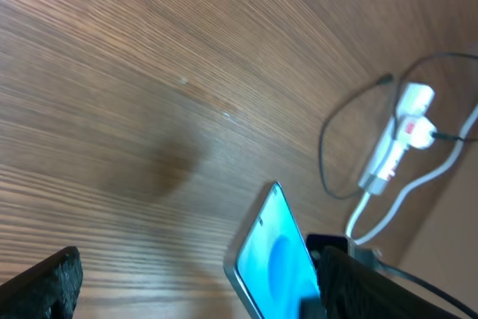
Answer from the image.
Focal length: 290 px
[request] Is the phone at pixel (269, 269) leftward or rightward of the gripper? Tell me briefly.
[reply] Should be right.
[request] Checking: how far is the phone at pixel (269, 269) from my camera right now? Answer in a sentence.
[reply] The camera is 16.3 centimeters from the phone at pixel (269, 269).
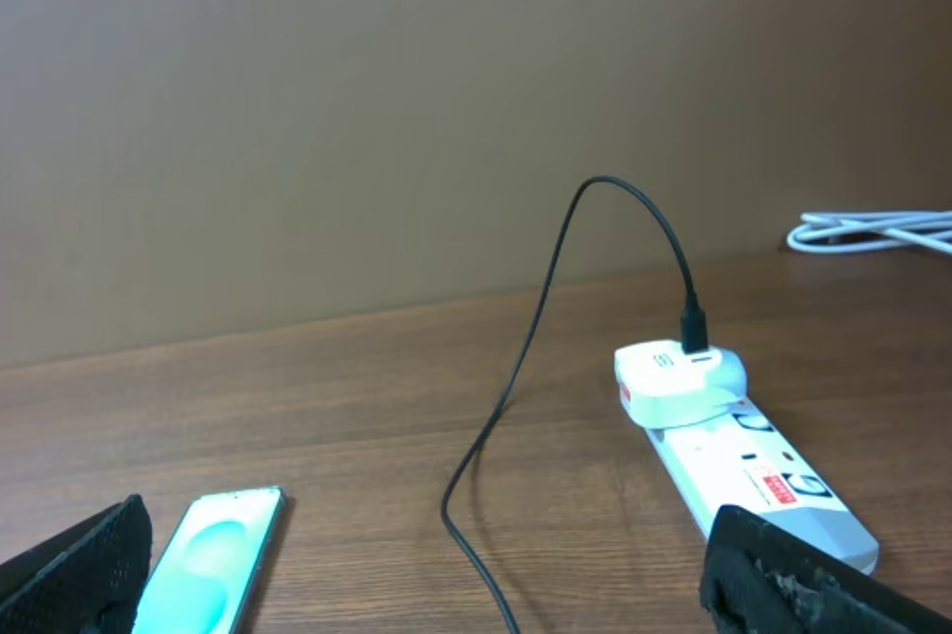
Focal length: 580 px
[request] Is the white plug at pixel (681, 390) leftward or rightward of the gripper? Tell me briefly.
[reply] Should be right.
[request] Checking: how far is the phone at pixel (202, 583) from my camera right now? Answer in a sentence.
[reply] The camera is 33.1 centimeters from the phone at pixel (202, 583).
